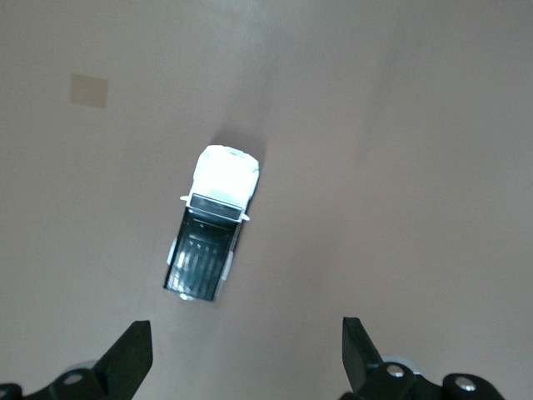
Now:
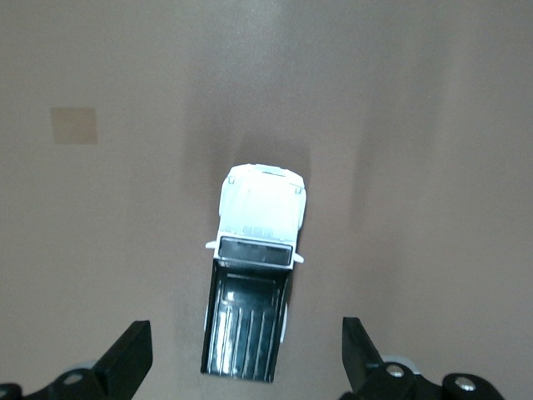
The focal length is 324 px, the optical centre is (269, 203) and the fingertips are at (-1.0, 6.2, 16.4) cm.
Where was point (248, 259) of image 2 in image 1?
[210, 211]
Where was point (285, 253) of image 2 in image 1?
[236, 212]
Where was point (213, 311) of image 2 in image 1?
[179, 243]
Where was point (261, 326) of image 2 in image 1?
[212, 259]
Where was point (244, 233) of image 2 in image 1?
[209, 194]
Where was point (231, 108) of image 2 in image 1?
[214, 102]
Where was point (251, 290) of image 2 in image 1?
[209, 232]
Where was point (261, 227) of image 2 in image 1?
[222, 192]
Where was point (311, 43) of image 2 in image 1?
[280, 66]
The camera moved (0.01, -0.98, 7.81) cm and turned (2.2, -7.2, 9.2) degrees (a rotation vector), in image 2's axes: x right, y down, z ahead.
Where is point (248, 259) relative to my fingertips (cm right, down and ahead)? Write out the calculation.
In image 1: (210, 211)
Lens distortion: small
Without the rotation = (210, 211) rotated by (-2.2, 7.2, -9.2) degrees = (254, 229)
Disparity in y = 229 - 259 = -30 px
Pixels from centre = 229 - 203 = 26 px
Depth = (focal length * move down - pixels from centre * move ahead) / disparity = (324 * (-0.98) - 26 * 7.81) / (-30) = (-317.52 - 203.06) / (-30) = -520.58 / (-30) = 17.4 cm
Right of the camera = (x - centre x) * depth / focal length = (248 - 269) * 17.4 / 324 = -1.1 cm
Down from the camera = (y - centre y) * depth / focal length = (259 - 203) * 17.4 / 324 = 3.0 cm
From the fingertips = (right, down, depth) - fingertips = (-1.1, 3.0, 17.4) - (-1.0, 6.2, 16.4) = (-0.1, -3.2, 1.0) cm
Is that point where the fingertips would close? no
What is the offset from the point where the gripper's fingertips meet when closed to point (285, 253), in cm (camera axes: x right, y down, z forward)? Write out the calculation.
In image 1: (236, 212)
Lens distortion: small
Without the rotation = (236, 212) rotated by (-2.2, 7.2, -9.2) degrees = (279, 226)
Disparity in y = 226 - 253 = -27 px
Pixels from centre = 226 - 203 = 23 px
Depth = (focal length * move down - pixels from centre * move ahead) / disparity = (324 * (-0.98) - 23 * 7.81) / (-27) = (-317.52 - 179.63) / (-27) = -497.15 / (-27) = 18.4 cm
Right of the camera = (x - centre x) * depth / focal length = (285 - 269) * 18.4 / 324 = 0.9 cm
Down from the camera = (y - centre y) * depth / focal length = (253 - 203) * 18.4 / 324 = 2.8 cm
From the fingertips = (right, down, depth) - fingertips = (0.9, 2.8, 18.4) - (-1.0, 6.2, 16.4) = (1.9, -3.4, 2.0) cm
Is that point where the fingertips would close? no
